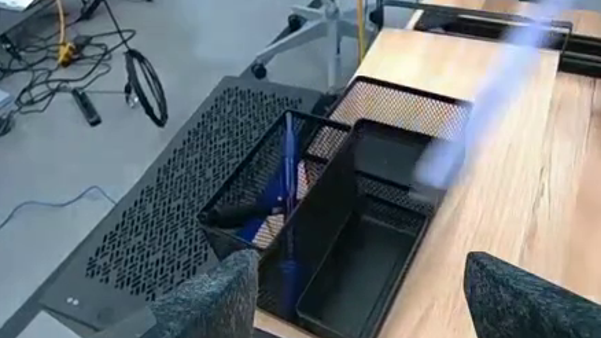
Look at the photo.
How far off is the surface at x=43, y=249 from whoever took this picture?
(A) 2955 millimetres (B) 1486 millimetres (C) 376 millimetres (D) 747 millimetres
(B)

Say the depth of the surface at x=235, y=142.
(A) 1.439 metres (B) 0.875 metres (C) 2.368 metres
(B)

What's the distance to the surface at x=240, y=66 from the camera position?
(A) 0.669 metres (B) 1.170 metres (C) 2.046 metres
(C)

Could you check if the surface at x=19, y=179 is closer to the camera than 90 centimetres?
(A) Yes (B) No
(B)

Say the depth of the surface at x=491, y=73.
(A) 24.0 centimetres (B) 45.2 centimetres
(B)

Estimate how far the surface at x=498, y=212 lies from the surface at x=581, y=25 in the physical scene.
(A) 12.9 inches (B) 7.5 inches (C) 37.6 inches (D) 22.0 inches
(D)

